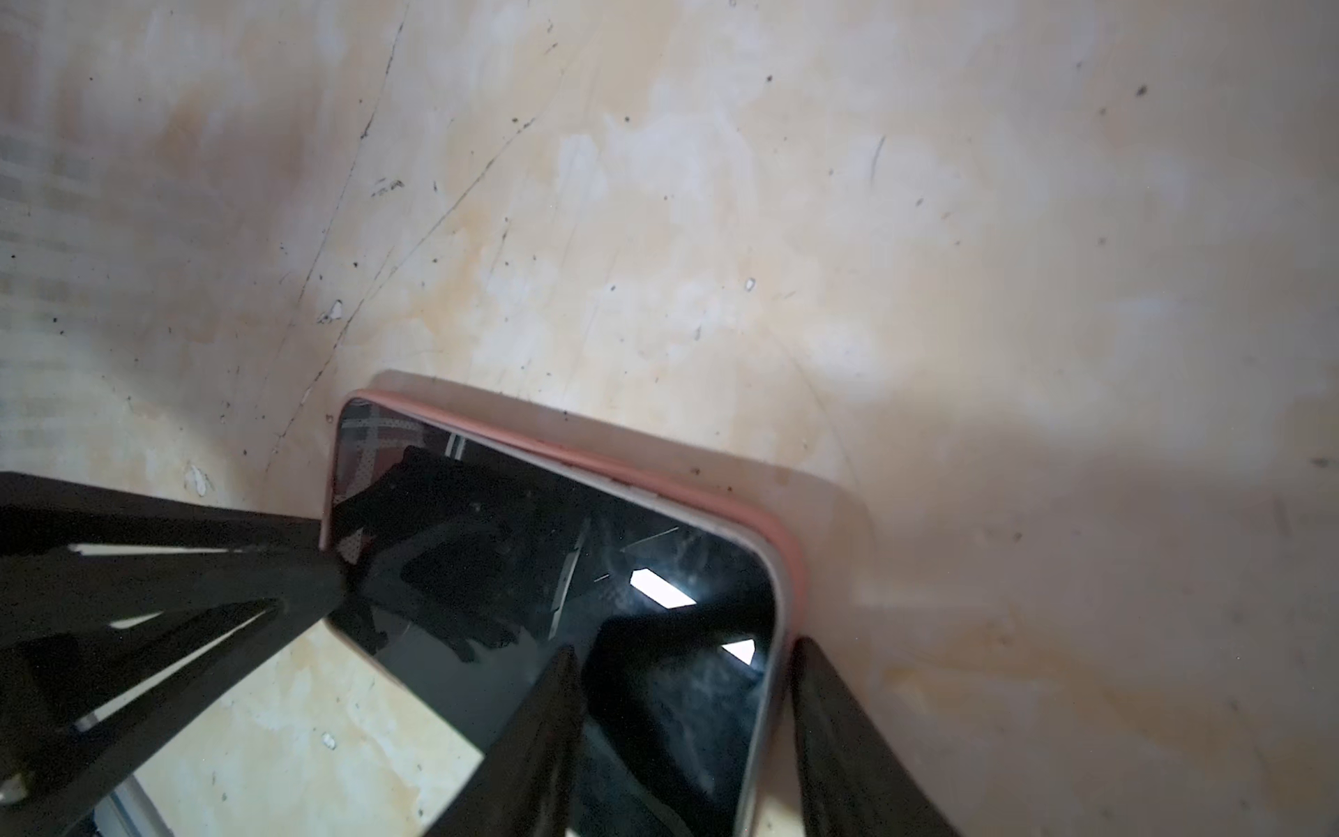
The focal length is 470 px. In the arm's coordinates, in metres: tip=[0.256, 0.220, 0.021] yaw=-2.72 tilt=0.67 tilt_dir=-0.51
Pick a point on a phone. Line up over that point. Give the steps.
Phone: pixel (518, 547)
Going straight down, the gripper lands at: (679, 670)
Gap right in the image ~ -0.045 m
Gap up in the image ~ 0.019 m
Image right, in the arm's axes = (cos(yaw), sin(yaw)) = (cos(-2.72), sin(-2.72)) = (-0.912, -0.409)
Image up, in the arm's axes = (-sin(yaw), cos(yaw)) = (0.409, -0.912)
Move = gap right * image right + gap up * image up = -0.045 * (-0.912, -0.409) + 0.019 * (0.409, -0.912) = (0.049, 0.001) m
New position = tip + move = (0.256, 0.220) + (0.049, 0.001) = (0.305, 0.221) m
Distance to move = sqrt(0.049**2 + 0.001**2) = 0.049 m
Already lined up (within 0.02 m)? 0.049 >= 0.02, so no
